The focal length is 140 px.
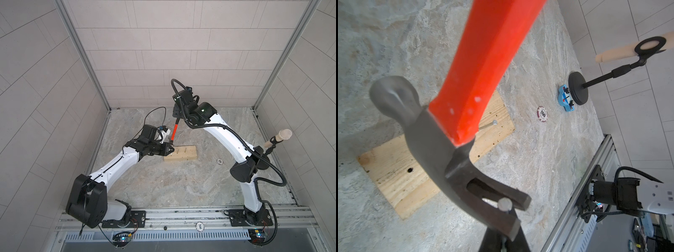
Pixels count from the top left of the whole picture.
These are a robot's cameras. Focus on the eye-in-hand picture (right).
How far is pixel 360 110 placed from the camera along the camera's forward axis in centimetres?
16.9

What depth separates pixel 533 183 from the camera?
1.038 ft

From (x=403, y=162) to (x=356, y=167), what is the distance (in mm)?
58

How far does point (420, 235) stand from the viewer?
18.0 centimetres

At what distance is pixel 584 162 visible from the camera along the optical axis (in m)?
0.469

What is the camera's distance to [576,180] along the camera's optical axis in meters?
0.423

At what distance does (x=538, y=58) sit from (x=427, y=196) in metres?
0.402

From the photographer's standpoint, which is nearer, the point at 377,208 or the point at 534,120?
the point at 377,208

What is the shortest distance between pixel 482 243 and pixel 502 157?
8.53 inches

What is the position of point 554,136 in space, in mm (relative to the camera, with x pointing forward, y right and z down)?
(391, 133, 29)

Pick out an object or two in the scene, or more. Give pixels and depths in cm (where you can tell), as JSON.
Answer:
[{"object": "blue toy car", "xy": [566, 99], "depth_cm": 43.0}, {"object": "nail", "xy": [504, 204]}, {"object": "poker chip", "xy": [542, 114], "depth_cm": 37.3}]

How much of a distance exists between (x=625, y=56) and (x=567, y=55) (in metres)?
0.167

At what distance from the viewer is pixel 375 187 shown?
164 millimetres

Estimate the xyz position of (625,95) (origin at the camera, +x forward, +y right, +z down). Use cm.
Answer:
(55.8, 46.6, -10.8)

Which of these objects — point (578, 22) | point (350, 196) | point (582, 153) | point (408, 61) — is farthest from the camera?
point (578, 22)

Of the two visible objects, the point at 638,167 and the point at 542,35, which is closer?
the point at 542,35

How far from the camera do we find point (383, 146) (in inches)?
5.76

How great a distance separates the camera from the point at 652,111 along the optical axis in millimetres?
522
